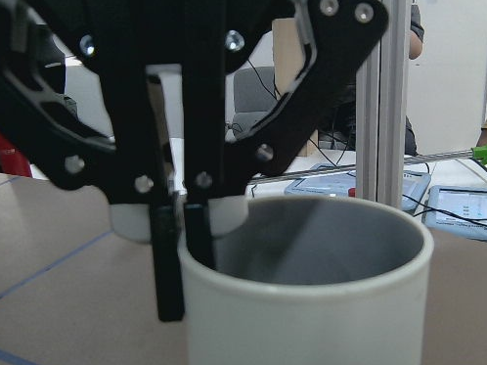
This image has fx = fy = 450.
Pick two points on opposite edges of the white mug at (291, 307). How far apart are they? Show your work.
Real span ≈ 7.1 cm
Edges: (186, 307), (424, 307)
Apparent span = 424 − 186 = 238 px
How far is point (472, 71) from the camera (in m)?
2.301
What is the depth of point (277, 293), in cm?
11.1
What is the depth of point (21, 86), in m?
0.124
